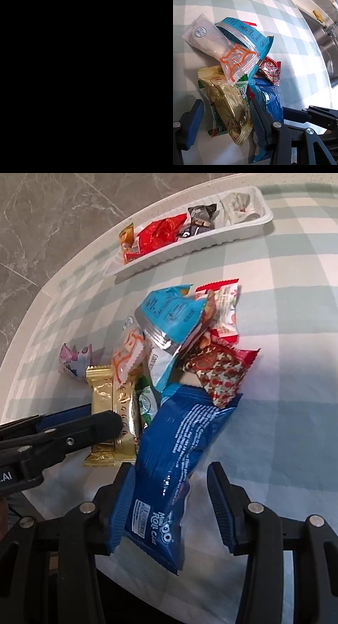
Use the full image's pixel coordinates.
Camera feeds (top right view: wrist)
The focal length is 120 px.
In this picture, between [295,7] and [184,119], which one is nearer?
[184,119]

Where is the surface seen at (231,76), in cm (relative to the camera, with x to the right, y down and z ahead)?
(-2.9, -0.7, 14.1)

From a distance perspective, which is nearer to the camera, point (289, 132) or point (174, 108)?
point (289, 132)

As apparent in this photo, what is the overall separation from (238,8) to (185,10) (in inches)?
4.43

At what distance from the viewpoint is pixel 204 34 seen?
0.493 feet

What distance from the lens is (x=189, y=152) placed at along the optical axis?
4.57 inches

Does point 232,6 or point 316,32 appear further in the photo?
point 316,32

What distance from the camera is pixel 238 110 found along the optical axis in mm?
126

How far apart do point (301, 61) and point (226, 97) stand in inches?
9.64

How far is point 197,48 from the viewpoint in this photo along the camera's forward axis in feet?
0.473

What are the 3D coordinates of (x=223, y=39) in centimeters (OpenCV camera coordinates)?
(-4.6, -6.4, 16.0)

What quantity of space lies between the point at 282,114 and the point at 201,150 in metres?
0.134

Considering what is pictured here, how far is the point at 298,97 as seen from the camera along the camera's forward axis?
0.261 m

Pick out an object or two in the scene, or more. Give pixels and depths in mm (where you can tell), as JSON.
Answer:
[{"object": "steel sink", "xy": [329, 54]}, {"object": "gold packet", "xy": [228, 106], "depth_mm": 121}, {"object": "teal packet", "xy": [245, 32], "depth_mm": 165}]

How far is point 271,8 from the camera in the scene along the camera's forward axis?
0.285m

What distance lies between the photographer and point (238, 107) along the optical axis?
5.05 inches

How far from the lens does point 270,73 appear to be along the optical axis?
203 millimetres

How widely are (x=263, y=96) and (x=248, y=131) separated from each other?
0.064 metres
